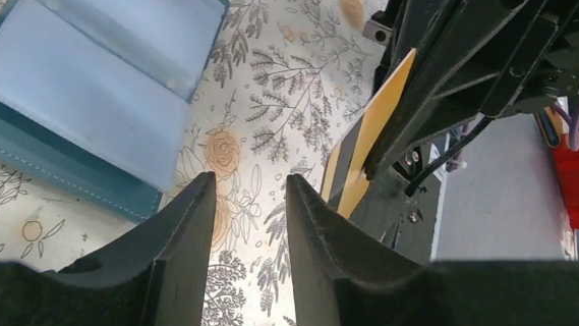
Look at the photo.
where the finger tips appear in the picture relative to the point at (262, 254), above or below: Above.
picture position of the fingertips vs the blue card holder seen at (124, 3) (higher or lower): Lower.
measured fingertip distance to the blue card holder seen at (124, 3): 13 cm.
